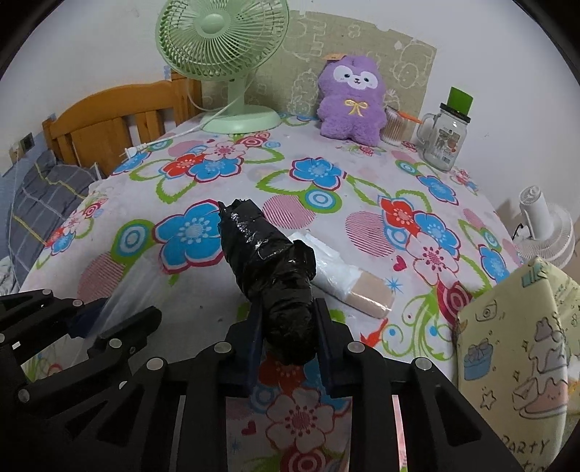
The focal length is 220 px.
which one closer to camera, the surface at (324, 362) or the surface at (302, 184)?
The surface at (324, 362) is the nearer one.

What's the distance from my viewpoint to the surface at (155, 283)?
It's about 0.157 m away.

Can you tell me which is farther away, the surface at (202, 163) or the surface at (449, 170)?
The surface at (449, 170) is further.

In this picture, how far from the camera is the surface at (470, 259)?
About 0.207 m.

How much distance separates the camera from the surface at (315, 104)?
Roughly 0.462 m.

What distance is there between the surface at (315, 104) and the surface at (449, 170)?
About 0.348 m.

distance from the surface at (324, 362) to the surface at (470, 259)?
It's about 0.250 m.

